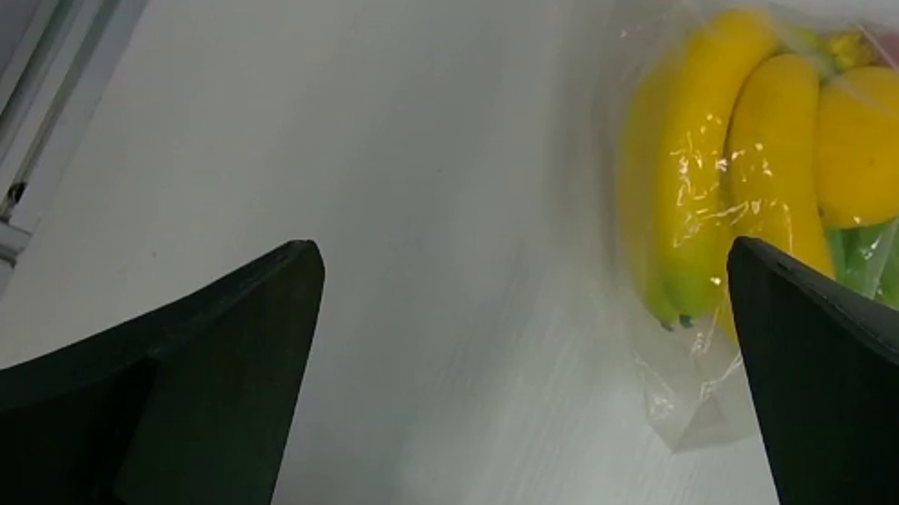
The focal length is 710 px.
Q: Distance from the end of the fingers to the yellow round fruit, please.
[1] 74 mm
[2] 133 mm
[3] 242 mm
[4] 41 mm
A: [3]
